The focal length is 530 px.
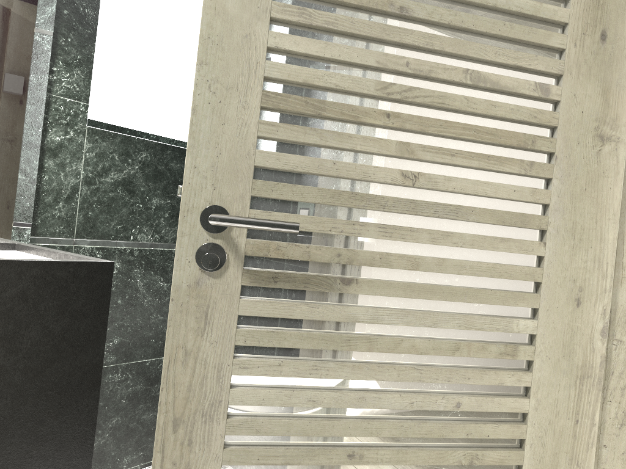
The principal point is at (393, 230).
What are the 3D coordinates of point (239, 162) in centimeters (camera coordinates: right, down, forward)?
(-33, -15, 116)

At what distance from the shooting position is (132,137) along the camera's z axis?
2.36 metres

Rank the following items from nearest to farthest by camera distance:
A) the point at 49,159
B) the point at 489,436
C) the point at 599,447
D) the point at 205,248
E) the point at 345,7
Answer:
1. the point at 205,248
2. the point at 345,7
3. the point at 489,436
4. the point at 599,447
5. the point at 49,159

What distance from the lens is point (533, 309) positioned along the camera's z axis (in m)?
1.36

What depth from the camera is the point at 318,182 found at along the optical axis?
4.00 feet

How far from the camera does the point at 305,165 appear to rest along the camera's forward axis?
3.91ft

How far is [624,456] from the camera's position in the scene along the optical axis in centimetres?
139

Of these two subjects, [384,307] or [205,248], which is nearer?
[205,248]

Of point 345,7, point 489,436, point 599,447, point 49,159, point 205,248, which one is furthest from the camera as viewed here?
point 49,159

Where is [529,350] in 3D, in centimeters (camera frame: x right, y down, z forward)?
(34, 30, 133)

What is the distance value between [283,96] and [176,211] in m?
1.62

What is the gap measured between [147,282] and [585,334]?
1.97 meters

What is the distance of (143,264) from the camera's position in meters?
2.45

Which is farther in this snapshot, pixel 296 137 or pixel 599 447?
pixel 599 447

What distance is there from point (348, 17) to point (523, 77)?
1.50ft

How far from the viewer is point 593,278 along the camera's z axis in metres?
1.37

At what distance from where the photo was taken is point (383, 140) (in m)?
1.23

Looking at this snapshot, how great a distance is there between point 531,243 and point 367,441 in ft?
2.04

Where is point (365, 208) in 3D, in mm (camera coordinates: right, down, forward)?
(-64, -51, 1226)

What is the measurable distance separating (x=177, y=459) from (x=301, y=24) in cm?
98

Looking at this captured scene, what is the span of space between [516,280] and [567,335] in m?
0.19

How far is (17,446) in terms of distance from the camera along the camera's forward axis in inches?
59.3

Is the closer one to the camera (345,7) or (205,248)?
(205,248)
